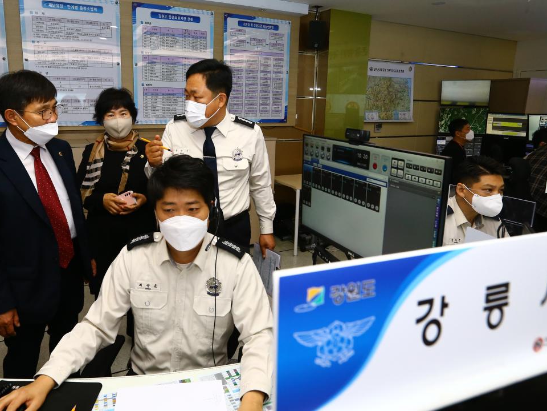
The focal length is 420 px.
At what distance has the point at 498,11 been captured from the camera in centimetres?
486

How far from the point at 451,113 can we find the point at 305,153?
14.8 ft

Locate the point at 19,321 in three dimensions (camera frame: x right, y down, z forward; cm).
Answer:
(-107, 49, 173)

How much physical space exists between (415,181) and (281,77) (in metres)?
3.25

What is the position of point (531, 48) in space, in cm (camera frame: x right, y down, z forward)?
(398, -242, 665)

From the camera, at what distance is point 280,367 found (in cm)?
62

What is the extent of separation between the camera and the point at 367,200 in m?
1.83

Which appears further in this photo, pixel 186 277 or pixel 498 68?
pixel 498 68

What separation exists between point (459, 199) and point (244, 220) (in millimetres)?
1111

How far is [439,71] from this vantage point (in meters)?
6.01

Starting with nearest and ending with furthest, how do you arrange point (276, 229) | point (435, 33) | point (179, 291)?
point (179, 291) → point (276, 229) → point (435, 33)

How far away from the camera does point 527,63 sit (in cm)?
672

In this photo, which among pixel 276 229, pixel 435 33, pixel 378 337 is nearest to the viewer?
pixel 378 337

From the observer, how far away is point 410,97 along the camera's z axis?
5.81 m

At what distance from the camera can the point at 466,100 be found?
6019 millimetres

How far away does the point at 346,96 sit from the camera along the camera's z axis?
15.9 feet

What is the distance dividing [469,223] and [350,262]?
1.30m

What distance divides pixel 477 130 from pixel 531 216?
5.28 metres

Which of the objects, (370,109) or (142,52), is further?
(370,109)

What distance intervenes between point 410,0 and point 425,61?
5.54 feet

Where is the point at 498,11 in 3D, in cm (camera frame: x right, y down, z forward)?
(254, -219, 483)

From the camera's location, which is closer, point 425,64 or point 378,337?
point 378,337

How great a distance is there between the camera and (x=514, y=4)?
4.49 meters
